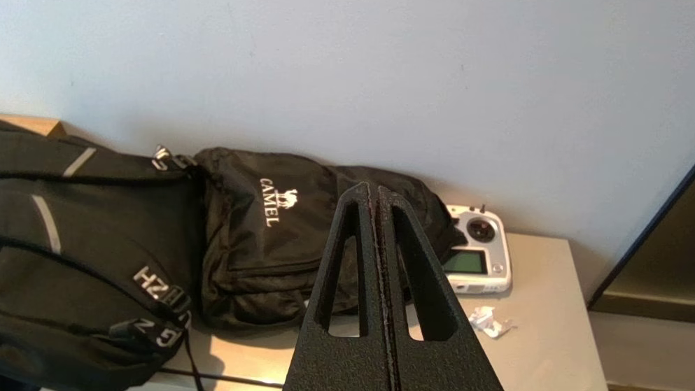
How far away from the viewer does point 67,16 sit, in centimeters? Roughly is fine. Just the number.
62
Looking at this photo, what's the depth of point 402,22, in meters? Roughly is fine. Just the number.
0.58
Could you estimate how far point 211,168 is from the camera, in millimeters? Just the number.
714
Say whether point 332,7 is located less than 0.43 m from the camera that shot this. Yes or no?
no
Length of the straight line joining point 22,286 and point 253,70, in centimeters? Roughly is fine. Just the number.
40
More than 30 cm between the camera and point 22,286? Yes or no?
yes
